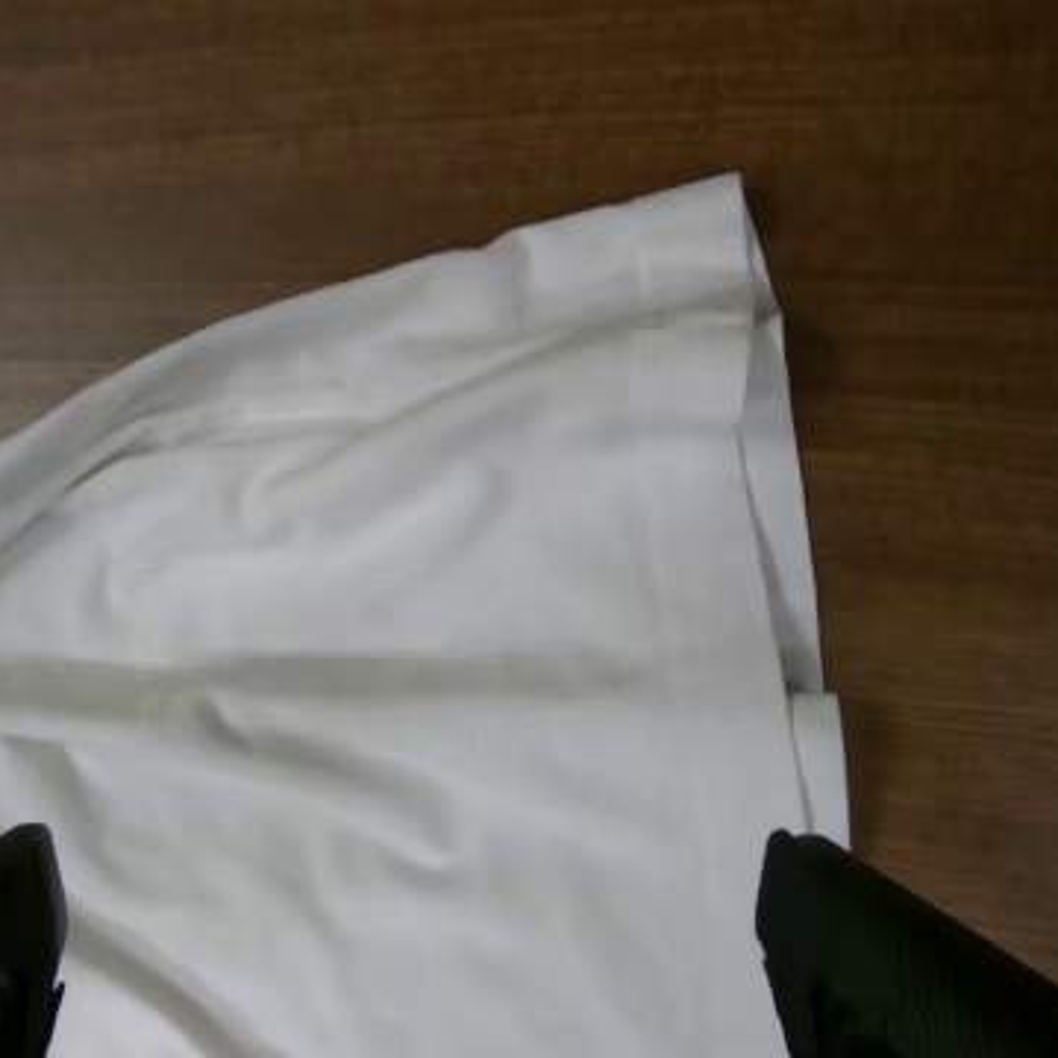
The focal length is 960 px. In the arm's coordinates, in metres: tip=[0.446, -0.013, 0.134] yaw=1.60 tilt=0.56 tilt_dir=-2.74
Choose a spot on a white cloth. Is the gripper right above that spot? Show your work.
White cloth: at (339, 627)
Where the gripper would land: (563, 720)
Error right in the image ≈ -0.059 m
Error up in the image ≈ 0.022 m
Image right, in the arm's axes = (cos(yaw), sin(yaw)) = (cos(1.60), sin(1.60)) = (-0.029, 1.000)
Image up, in the arm's axes = (-sin(yaw), cos(yaw)) = (-1.000, -0.029)
Move = error right × image right + error up × image up = -0.059 × (-0.029, 1.000) + 0.022 × (-1.000, -0.029) = (-0.020, -0.060) m
New position = tip + move = (0.446, -0.013) + (-0.020, -0.060) = (0.426, -0.073) m
Distance to move = √((-0.020)² + (-0.060)²) = 0.063 m
Lined up (within 0.02 m)? 0.063 ≥ 0.02, so no
